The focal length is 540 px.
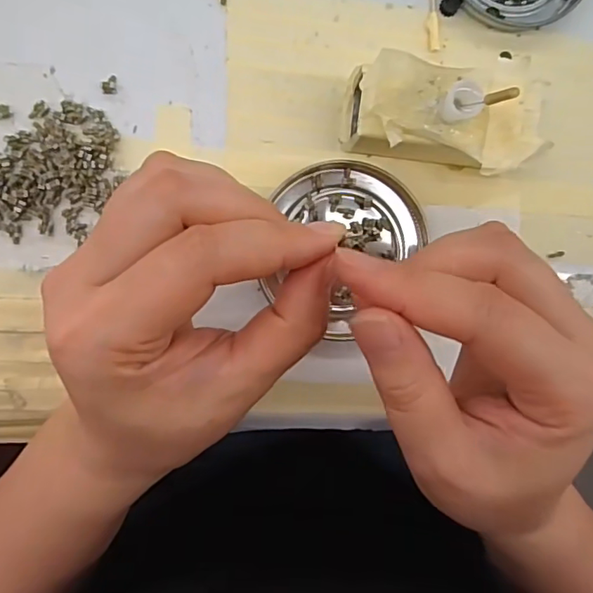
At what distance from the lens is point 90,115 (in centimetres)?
23.9

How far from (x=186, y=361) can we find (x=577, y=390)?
4.52 inches

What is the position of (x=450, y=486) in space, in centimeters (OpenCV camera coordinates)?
(4.8, 5.9, 16.5)

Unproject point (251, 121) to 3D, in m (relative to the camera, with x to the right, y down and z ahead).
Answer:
(-0.020, -0.080, 0.244)

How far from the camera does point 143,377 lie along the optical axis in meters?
0.158

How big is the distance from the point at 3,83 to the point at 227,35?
0.098 m

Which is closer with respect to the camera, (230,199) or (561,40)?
(230,199)

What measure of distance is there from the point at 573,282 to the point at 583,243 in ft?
0.067

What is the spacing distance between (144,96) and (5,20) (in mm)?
66

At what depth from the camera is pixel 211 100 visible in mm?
242

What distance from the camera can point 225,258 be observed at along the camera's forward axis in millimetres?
145

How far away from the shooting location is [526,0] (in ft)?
0.814

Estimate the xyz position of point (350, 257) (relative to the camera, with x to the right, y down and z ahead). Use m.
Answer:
(0.016, -0.011, 0.149)

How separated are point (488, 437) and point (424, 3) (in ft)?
0.658

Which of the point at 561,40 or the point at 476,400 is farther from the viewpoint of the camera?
the point at 561,40

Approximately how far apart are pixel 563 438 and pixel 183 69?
211mm

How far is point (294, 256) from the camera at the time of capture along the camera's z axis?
0.507ft

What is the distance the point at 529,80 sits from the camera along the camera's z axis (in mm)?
220

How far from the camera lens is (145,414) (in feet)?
0.543

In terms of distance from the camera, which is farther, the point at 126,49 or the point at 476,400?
the point at 126,49

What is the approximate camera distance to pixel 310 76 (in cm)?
24.5
